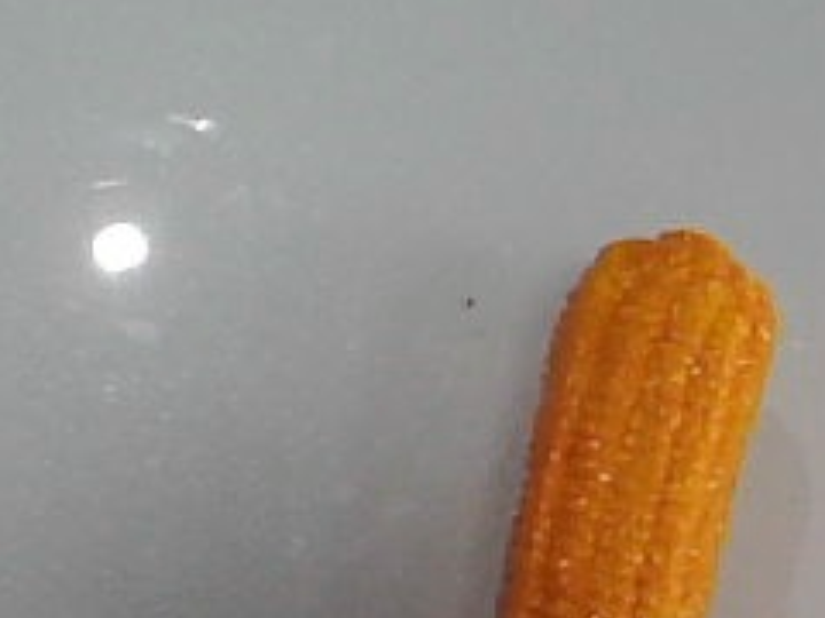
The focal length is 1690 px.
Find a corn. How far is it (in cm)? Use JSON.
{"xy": [661, 345], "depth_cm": 34.6}
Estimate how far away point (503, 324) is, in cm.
39.8
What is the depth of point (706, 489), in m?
0.34
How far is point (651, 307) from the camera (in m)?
0.35
